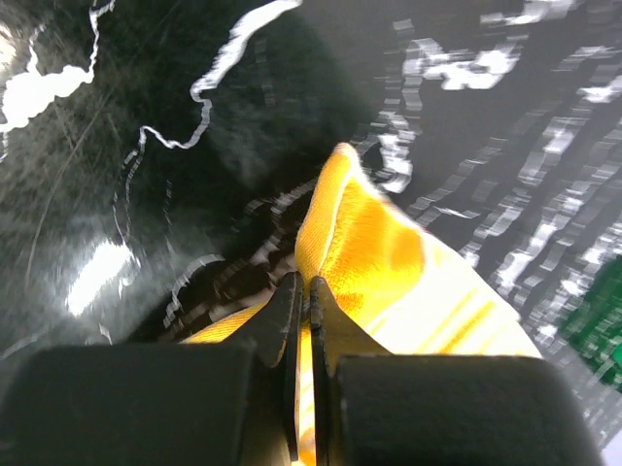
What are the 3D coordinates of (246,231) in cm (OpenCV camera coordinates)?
(-2.9, -0.2, 16.8)

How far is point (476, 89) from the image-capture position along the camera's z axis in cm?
19.4

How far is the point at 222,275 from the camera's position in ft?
0.562

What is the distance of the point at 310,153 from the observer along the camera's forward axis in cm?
16.6

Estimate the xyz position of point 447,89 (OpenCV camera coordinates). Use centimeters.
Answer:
(6.7, -7.2, 18.5)

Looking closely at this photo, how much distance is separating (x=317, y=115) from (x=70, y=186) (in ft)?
0.318

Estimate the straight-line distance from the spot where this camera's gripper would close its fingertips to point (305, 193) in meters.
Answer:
0.046

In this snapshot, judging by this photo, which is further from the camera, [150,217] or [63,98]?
[150,217]

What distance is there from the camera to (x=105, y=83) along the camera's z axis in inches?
4.77

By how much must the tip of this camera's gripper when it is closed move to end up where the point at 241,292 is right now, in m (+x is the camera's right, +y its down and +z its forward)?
(-0.032, 0.007, 0.031)

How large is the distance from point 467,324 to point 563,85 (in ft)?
0.505

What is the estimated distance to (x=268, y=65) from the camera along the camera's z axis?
142 millimetres

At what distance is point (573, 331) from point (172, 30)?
1.488 ft

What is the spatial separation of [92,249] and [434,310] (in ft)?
0.557

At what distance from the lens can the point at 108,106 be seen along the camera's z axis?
0.124 meters

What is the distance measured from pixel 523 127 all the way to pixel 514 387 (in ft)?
0.764

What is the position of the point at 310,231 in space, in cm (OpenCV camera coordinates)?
(-0.1, -0.2, 13.9)

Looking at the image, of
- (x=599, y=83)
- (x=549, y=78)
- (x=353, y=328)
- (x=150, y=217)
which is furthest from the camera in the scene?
(x=599, y=83)

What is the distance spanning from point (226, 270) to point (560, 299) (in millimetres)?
323

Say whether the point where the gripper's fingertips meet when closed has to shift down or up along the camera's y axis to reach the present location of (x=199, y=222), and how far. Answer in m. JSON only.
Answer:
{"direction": "up", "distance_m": 0.025}

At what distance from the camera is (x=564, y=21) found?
0.664ft

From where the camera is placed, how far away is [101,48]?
11.7 centimetres

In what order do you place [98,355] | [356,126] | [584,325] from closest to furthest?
[98,355], [356,126], [584,325]

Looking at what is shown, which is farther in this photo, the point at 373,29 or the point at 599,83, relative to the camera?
the point at 599,83

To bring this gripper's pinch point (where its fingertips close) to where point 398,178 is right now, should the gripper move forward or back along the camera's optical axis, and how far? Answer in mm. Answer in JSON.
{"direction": "forward", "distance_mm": 46}

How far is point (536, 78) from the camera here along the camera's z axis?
211 millimetres

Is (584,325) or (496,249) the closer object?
(496,249)
